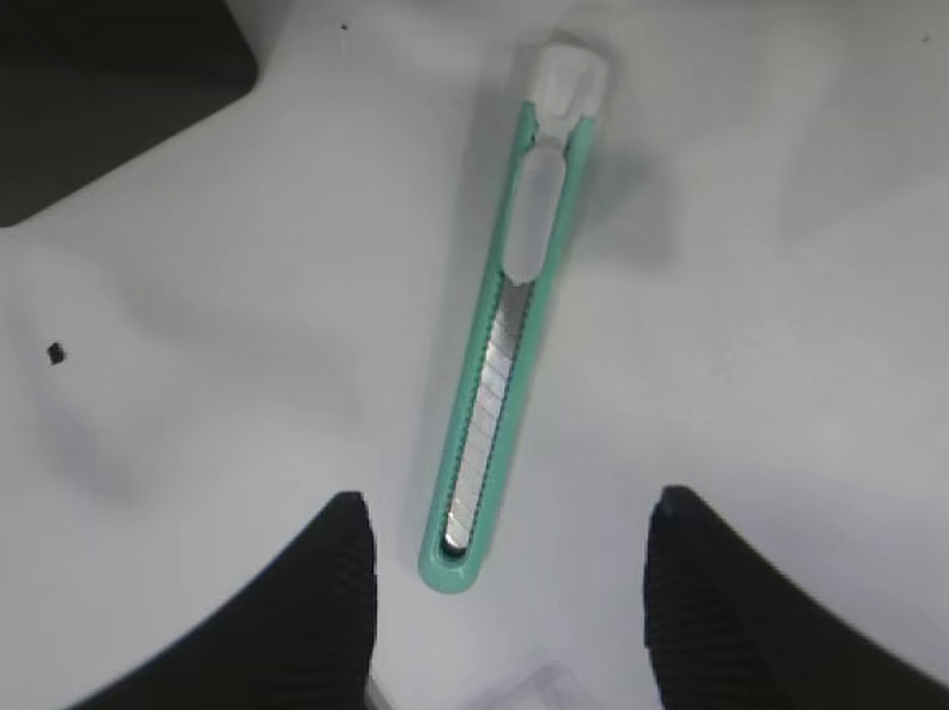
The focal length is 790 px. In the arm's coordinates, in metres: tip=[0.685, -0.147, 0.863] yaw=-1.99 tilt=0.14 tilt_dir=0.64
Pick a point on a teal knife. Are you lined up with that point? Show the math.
Teal knife: at (506, 329)
Spot straight below the gripper: (531, 362)
Gap right in the picture ~ -0.006 m
Gap up in the picture ~ 0.008 m
Picture right, in the arm's axes = (cos(yaw), sin(yaw)) = (cos(-1.99), sin(-1.99)) = (-0.407, -0.913)
Picture up, in the arm's axes = (-sin(yaw), cos(yaw)) = (0.913, -0.407)
Move = gap right * picture right + gap up * picture up = -0.006 * (-0.407, -0.913) + 0.008 * (0.913, -0.407) = (0.010, 0.002) m
Target = tip + move = (0.685, -0.147) + (0.010, 0.002) = (0.695, -0.145) m
Distance to move = sqrt(0.010**2 + 0.002**2) = 0.010 m
Lined up (within 0.02 m)? 0.010 < 0.02, so yes
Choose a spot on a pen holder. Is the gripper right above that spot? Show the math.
Pen holder: at (108, 86)
Spot straight below the gripper: (531, 362)
Gap right in the picture ~ -0.068 m
Gap up in the picture ~ 0.060 m
Picture right, in the arm's axes = (cos(yaw), sin(yaw)) = (cos(-1.99), sin(-1.99)) = (-0.407, -0.913)
Picture up, in the arm's axes = (-sin(yaw), cos(yaw)) = (0.913, -0.407)
Move = gap right * picture right + gap up * picture up = -0.068 * (-0.407, -0.913) + 0.060 * (0.913, -0.407) = (0.082, 0.038) m
Target = tip + move = (0.685, -0.147) + (0.082, 0.038) = (0.767, -0.109) m
Distance to move = sqrt(0.082**2 + 0.038**2) = 0.090 m
Lined up (within 0.02 m)? 0.090 >= 0.02, so no
